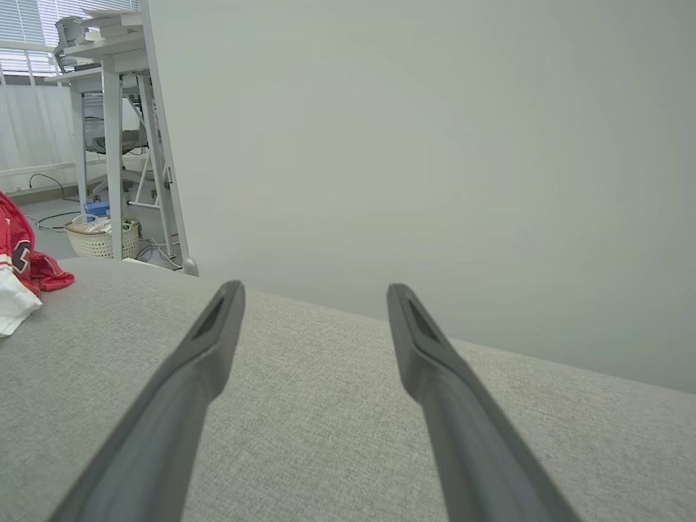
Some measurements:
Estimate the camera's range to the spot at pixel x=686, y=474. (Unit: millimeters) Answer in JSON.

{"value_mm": 211}

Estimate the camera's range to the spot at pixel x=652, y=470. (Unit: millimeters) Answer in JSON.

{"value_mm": 212}

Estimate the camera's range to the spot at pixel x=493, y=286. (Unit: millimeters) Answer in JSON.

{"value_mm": 504}

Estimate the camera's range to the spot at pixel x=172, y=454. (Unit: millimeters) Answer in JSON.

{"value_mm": 59}

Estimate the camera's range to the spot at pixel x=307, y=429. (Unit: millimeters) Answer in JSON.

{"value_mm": 216}

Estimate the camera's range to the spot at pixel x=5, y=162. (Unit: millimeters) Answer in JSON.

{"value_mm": 2264}

